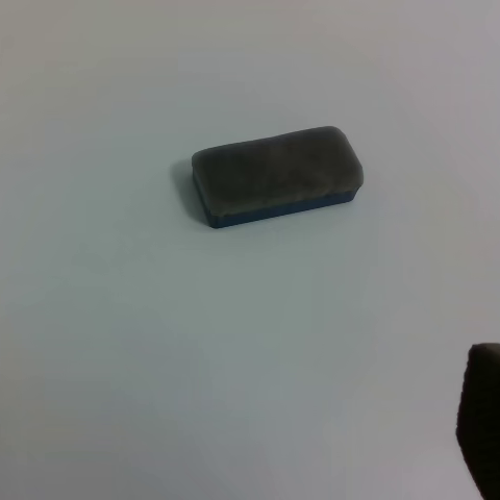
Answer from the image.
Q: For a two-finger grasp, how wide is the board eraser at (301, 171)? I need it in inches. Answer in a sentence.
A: I'd put it at 2.2 inches.
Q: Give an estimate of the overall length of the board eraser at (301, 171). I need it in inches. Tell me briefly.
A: 4.5 inches, roughly.
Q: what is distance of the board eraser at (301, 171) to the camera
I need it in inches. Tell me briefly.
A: Somewhere near 17.1 inches.
